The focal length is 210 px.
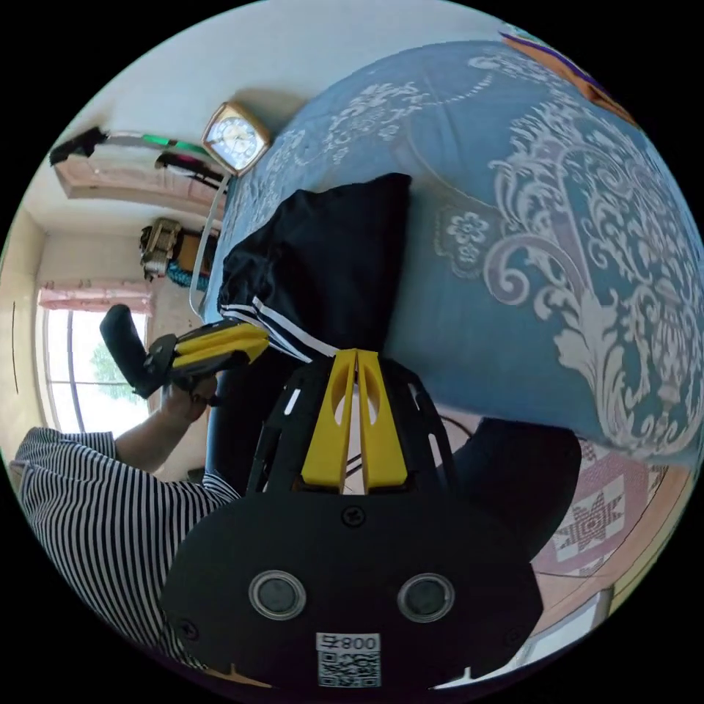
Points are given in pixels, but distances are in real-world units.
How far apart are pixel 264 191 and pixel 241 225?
0.659 ft

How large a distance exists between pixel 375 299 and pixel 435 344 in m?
0.085

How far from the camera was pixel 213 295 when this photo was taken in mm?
883

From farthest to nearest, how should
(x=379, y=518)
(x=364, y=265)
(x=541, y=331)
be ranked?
(x=364, y=265) → (x=541, y=331) → (x=379, y=518)

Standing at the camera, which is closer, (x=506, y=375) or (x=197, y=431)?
(x=506, y=375)

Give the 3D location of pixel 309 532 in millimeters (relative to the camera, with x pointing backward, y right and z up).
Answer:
(-40, -12, -44)

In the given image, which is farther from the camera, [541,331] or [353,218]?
[353,218]

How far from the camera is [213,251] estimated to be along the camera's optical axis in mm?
2076

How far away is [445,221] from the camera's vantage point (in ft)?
0.667

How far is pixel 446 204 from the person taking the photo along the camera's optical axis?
0.658 feet

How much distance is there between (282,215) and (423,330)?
1.418 ft

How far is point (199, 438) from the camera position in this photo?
308.9 centimetres

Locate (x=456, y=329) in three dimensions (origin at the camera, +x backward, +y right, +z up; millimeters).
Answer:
(-199, 104, 30)

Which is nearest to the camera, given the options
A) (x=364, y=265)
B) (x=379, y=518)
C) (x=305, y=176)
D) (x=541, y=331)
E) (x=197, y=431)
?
(x=379, y=518)

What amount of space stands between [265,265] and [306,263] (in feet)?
0.691

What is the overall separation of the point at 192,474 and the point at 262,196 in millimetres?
4562

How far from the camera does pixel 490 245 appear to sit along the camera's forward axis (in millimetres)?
173

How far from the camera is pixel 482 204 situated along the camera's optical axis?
0.173 meters

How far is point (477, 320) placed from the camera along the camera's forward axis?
0.185 m

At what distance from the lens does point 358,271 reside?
0.245 meters

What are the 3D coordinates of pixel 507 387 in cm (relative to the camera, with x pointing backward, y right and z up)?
(-16.6, 14.4, -2.8)

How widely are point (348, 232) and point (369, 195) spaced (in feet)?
0.190

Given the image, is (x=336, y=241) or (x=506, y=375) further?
(x=336, y=241)
